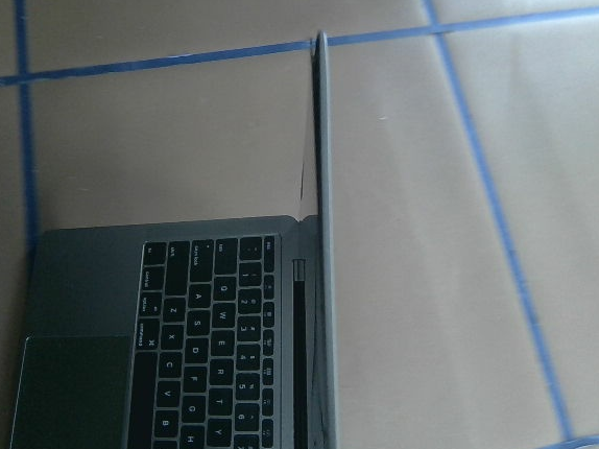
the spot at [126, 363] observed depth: 34.6 cm.
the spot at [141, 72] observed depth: 44.2 cm.
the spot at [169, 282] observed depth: 35.9 cm.
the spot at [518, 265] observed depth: 42.4 cm.
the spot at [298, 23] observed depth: 47.6 cm.
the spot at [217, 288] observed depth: 34.8 cm.
